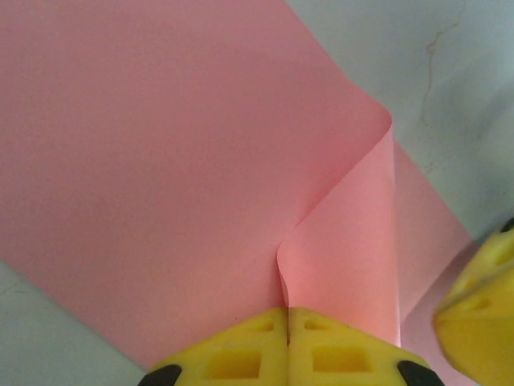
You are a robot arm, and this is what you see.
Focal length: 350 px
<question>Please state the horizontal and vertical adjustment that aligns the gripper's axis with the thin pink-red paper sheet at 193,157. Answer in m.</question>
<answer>0.03 left, then 0.04 up</answer>
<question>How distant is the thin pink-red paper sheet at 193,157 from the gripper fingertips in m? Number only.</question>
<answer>0.05</answer>
